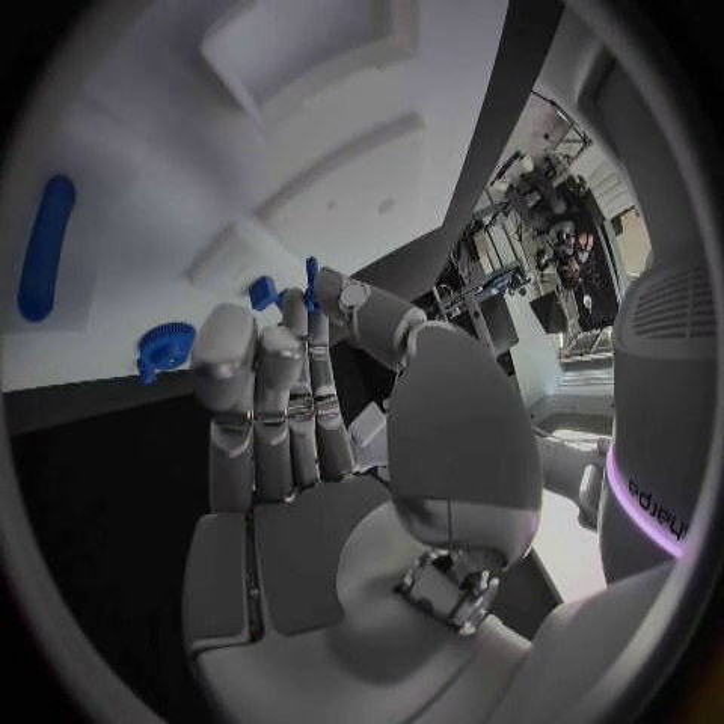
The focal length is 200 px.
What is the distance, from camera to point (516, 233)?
200.2 cm

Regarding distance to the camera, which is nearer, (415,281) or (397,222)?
(397,222)

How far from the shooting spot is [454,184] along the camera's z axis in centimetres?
16.5

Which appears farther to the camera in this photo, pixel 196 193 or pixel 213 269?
pixel 213 269

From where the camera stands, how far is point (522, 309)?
8.248ft

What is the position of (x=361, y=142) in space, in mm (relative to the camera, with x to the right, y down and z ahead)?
(3, -104, 94)

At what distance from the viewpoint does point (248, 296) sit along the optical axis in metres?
0.184

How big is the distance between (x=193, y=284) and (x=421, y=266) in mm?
363

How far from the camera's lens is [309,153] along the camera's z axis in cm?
8.8

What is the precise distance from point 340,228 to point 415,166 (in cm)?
7.6

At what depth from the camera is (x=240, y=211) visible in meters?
0.100

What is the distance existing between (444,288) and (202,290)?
165.0 centimetres

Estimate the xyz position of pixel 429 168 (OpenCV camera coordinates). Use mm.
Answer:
(60, -128, 133)

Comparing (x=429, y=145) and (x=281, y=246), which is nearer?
(x=429, y=145)

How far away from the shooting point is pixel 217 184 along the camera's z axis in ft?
0.251

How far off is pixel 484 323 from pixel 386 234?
3.783 feet

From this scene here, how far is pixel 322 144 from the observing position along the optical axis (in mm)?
86
